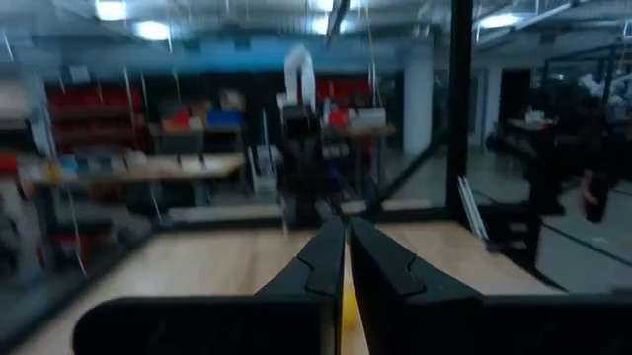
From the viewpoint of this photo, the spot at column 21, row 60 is three hundred fifty-seven centimetres away.
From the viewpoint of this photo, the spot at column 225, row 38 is three hundred eighty-five centimetres away.
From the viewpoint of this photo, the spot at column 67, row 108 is three hundred sixty-eight centimetres away.
